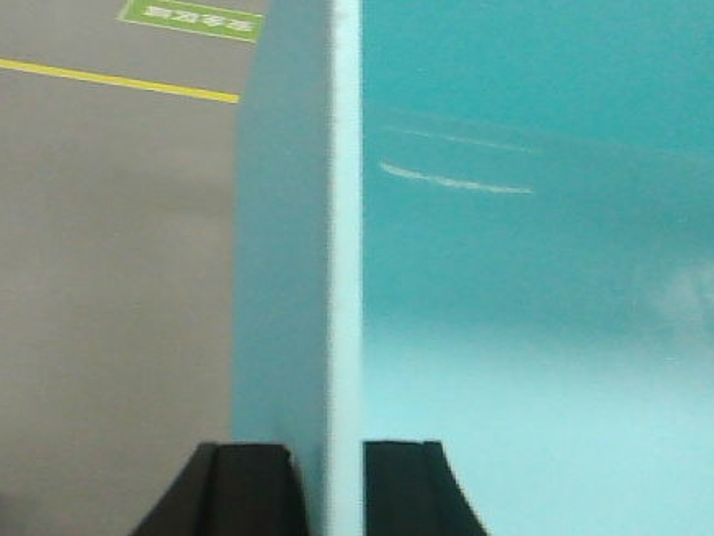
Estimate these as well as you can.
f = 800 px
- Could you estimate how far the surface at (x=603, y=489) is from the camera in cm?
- 23.0 cm
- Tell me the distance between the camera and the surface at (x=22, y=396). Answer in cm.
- 146.4 cm
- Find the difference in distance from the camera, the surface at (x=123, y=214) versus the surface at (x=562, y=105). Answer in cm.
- 155.3 cm
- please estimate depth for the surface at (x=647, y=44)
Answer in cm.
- 24.3 cm
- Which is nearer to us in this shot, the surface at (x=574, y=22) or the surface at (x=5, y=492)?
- the surface at (x=574, y=22)
